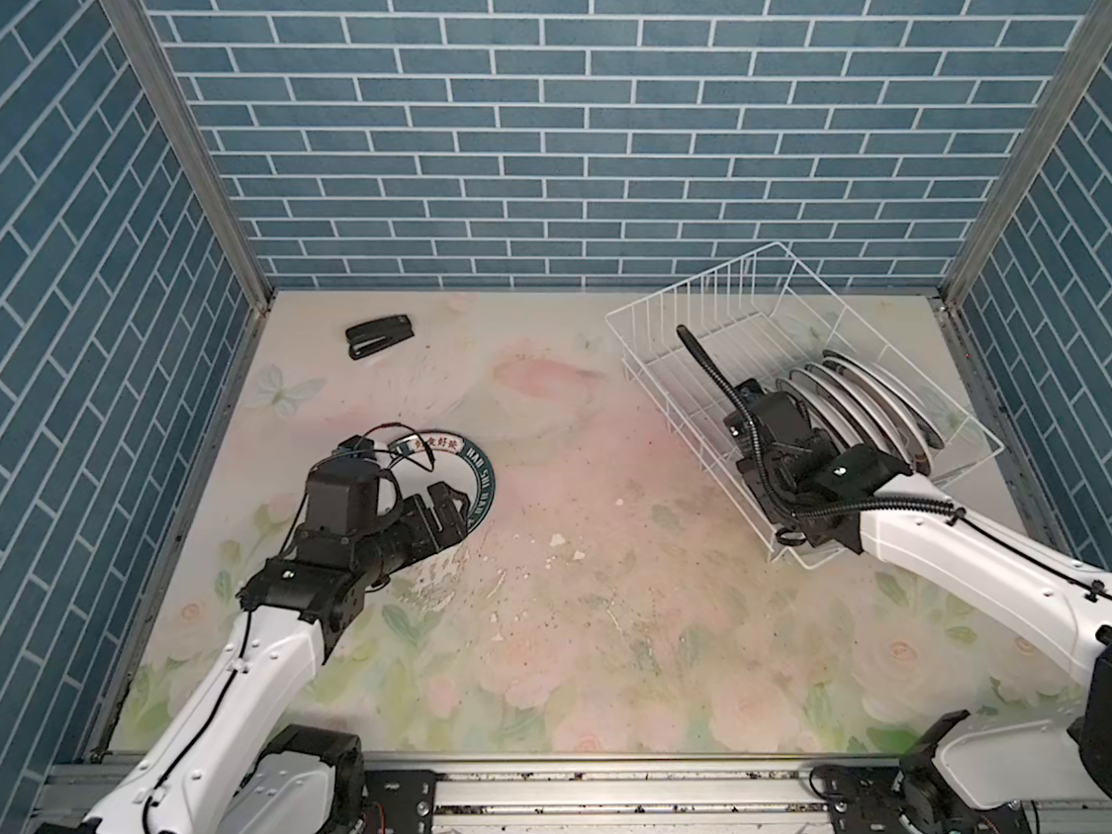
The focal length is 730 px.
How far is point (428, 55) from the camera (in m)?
0.947
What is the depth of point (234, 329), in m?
1.213
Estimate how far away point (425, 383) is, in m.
1.119
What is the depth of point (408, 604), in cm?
89.3
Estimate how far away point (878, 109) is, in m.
1.010
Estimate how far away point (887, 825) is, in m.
0.739
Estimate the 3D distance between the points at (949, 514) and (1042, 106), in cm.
74.1
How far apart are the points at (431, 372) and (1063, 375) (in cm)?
90.1
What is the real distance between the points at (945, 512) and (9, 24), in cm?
96.8
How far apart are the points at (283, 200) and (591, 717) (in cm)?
86.2
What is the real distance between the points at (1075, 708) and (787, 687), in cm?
35.5
